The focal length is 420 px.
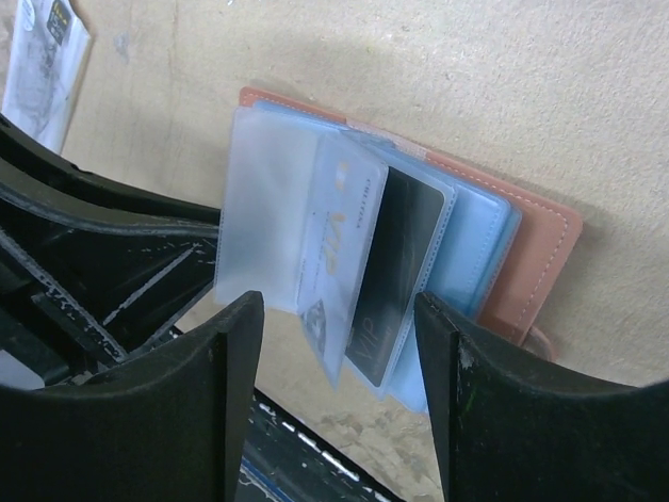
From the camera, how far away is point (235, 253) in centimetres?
19.1

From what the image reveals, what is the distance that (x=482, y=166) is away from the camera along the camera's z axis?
15.3cm

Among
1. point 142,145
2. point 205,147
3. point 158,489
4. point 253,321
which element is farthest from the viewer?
point 142,145

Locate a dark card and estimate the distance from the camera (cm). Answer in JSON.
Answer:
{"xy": [398, 271], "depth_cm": 16.0}

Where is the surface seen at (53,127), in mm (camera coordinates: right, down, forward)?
(-216, -95, 323)

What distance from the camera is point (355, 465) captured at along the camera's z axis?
238 mm

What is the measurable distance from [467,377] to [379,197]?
8.2 centimetres

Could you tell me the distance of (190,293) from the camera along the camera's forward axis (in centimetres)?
19.7

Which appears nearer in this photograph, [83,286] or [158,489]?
[158,489]

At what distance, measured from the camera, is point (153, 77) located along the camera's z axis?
24.6cm

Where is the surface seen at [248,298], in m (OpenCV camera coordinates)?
(-0.027, 0.015, 0.134)

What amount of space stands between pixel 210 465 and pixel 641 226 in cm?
14.0

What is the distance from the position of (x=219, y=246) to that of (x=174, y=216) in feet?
0.108

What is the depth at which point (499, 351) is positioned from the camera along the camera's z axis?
8.9cm

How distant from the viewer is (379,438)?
0.221 meters

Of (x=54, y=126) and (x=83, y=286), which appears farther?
(x=54, y=126)

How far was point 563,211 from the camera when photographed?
0.141 meters

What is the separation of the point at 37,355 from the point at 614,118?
0.693ft

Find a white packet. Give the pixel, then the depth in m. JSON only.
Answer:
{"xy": [42, 58], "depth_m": 0.302}
